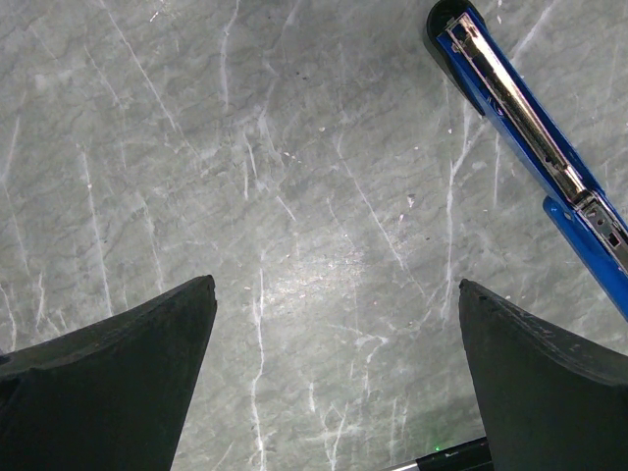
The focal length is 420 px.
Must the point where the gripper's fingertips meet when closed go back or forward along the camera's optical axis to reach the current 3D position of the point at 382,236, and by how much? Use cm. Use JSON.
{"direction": "forward", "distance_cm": 13.2}

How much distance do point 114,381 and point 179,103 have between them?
206mm

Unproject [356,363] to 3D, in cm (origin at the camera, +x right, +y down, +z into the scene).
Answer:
(3.2, 9.6, 31.4)

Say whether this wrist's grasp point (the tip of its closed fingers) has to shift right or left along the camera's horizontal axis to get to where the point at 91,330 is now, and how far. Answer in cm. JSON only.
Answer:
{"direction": "left", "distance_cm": 5.8}

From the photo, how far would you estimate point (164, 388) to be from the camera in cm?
11.4

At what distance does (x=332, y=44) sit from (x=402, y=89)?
0.049 metres

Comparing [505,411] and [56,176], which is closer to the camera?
[505,411]

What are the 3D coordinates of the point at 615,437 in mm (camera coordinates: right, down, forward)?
(44, 29, 57)

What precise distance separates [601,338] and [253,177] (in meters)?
0.278

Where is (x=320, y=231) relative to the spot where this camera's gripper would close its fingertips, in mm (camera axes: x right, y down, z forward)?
(-3, -21, 133)

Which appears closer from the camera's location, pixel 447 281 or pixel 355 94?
pixel 355 94

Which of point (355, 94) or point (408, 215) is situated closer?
point (355, 94)

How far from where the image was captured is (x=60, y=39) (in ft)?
0.832

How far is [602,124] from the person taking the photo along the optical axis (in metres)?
0.249

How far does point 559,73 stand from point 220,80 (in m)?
0.203

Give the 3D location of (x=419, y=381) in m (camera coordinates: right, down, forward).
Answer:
(0.081, 0.111, 0.317)

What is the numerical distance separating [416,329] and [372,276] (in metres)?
0.054

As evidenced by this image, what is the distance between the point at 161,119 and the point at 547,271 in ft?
0.894

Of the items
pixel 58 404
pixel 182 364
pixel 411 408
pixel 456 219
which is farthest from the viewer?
pixel 411 408

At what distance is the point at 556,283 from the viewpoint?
11.20 inches

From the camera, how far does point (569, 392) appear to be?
0.070 metres

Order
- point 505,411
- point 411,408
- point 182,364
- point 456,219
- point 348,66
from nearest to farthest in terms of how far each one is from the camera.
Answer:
point 505,411, point 182,364, point 348,66, point 456,219, point 411,408

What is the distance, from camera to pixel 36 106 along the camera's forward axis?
0.875 ft

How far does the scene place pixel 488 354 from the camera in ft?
0.372

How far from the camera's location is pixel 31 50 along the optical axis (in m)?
0.256

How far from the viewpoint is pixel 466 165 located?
262mm

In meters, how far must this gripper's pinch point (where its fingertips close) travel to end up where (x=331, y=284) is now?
0.146
